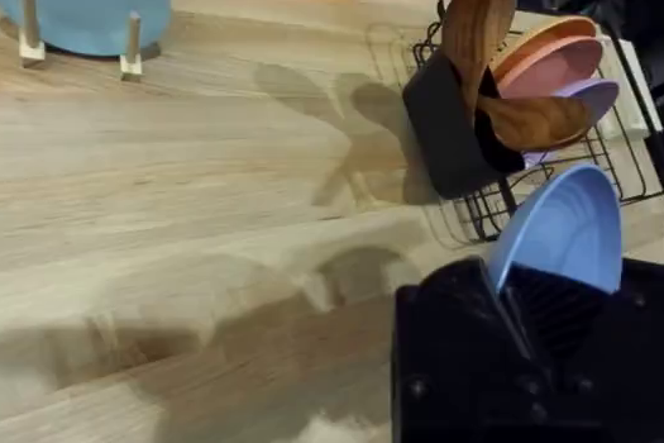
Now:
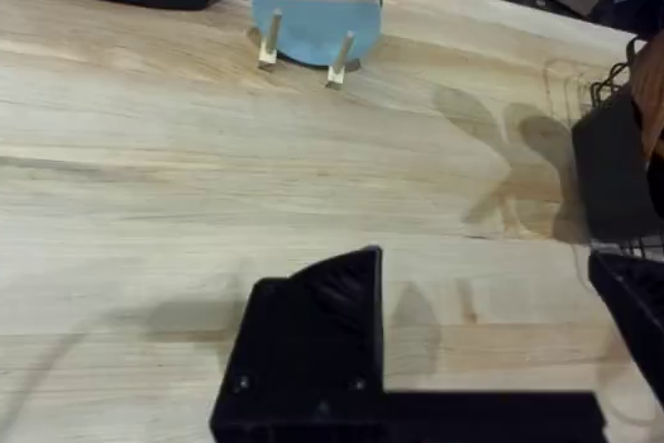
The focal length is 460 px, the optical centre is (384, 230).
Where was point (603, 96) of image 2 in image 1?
[426, 57]
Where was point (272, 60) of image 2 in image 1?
[40, 55]
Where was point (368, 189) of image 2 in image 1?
[200, 190]
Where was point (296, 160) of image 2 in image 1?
[102, 172]
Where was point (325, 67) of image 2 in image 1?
[115, 57]
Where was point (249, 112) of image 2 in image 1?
[23, 123]
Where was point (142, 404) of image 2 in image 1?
out of view
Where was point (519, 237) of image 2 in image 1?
[372, 209]
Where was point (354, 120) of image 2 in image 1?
[167, 115]
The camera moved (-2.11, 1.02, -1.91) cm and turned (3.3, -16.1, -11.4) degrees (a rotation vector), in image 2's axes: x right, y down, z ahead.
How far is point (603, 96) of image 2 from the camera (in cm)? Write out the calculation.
In image 1: (426, 57)
Lens distortion: small
Corrected for the turn = (426, 57) rotated by (-3.3, 16.1, 11.4) degrees = (594, 100)
Disparity in x = 594 - 603 = -9 px, too small to triangulate
Depth ≈ 61.6 cm
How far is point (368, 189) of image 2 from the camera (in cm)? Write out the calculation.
In image 1: (200, 190)
Lens distortion: small
Corrected for the turn = (200, 190) rotated by (-3.3, 16.1, 11.4) degrees = (346, 198)
Disparity in x = 346 - 368 = -22 px
Pixels from centre = 346 - 384 = -38 px
Depth = (focal length * move right - pixels from centre * move ahead) / disparity = (460 * (-2.11) - (-38) * (-1.91)) / (-22) = (-970.6 - 72.58) / (-22) = -1043.18 / (-22) = 47.4 cm
